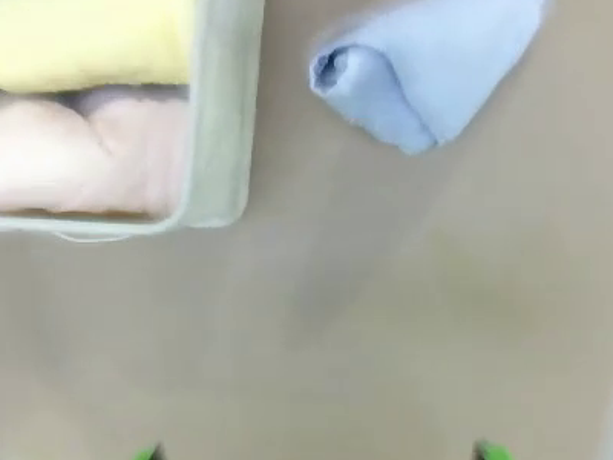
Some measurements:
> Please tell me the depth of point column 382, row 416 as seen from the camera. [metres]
Its depth is about 0.486 meters.
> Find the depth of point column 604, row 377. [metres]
Around 0.461 meters.
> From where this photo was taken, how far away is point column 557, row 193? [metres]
Estimated at 0.458 meters.
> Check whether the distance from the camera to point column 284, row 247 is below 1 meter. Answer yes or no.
Yes.
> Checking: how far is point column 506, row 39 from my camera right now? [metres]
Somewhere near 0.391 meters.
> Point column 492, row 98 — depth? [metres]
About 0.461 meters from the camera.
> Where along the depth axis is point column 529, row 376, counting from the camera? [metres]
Roughly 0.469 meters from the viewpoint.
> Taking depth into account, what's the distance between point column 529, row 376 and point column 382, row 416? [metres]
The distance is about 0.142 meters.
